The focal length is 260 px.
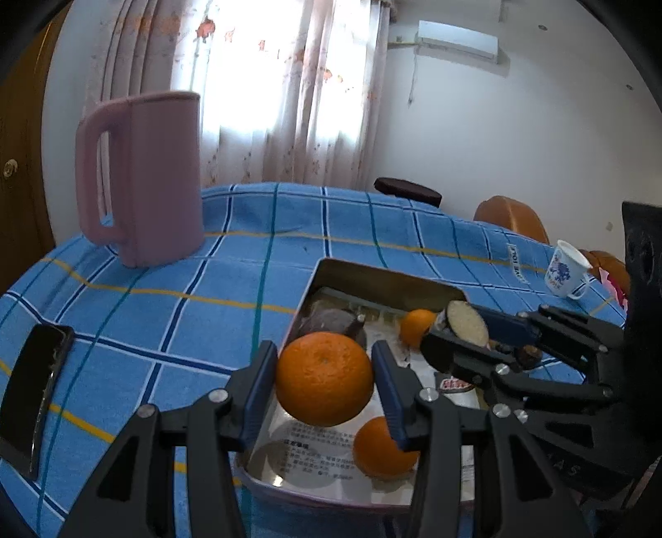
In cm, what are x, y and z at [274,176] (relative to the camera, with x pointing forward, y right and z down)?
(130.3, -27.1, -59.1)

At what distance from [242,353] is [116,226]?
22.7 centimetres

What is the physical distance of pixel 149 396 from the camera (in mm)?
134

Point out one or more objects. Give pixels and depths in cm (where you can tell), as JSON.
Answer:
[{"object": "metal tray", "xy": [389, 277], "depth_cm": 23.8}, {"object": "black phone", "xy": [33, 393]}, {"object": "pink jug", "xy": [145, 178], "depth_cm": 21.5}, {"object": "white mug", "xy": [565, 269]}, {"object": "blue checked table", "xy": [186, 298], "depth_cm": 22.5}]

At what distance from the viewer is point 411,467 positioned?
109mm

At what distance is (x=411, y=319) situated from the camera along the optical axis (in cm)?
20.7

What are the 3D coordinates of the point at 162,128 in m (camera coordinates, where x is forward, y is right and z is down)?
(0.198, -0.178, -0.170)

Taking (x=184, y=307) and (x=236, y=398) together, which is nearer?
(x=236, y=398)

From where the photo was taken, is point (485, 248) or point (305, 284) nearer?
point (305, 284)

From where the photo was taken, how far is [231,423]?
0.220 feet

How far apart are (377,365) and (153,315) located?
0.673 feet

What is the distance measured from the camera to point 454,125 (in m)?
1.86

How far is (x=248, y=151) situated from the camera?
106.0 cm

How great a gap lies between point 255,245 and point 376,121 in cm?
230.9

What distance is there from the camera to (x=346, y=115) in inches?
68.61

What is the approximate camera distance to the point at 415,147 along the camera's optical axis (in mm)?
2152

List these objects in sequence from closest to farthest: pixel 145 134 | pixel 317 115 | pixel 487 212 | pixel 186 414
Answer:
pixel 186 414, pixel 145 134, pixel 317 115, pixel 487 212

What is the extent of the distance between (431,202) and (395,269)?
1.86m
